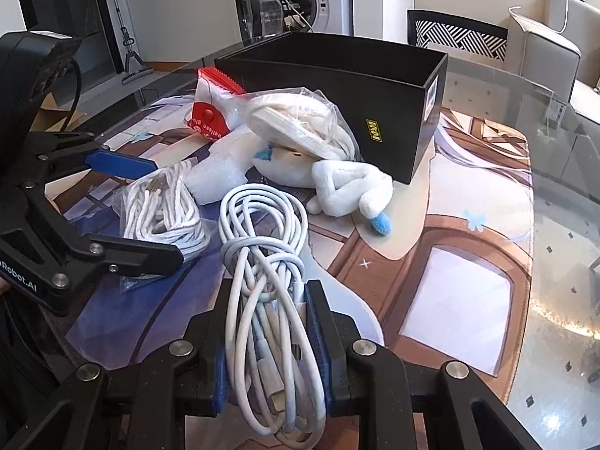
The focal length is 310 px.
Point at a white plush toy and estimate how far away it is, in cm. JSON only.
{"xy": [349, 188], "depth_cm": 17.3}
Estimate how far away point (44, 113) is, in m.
1.059
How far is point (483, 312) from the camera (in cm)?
12.9
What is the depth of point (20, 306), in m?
0.160
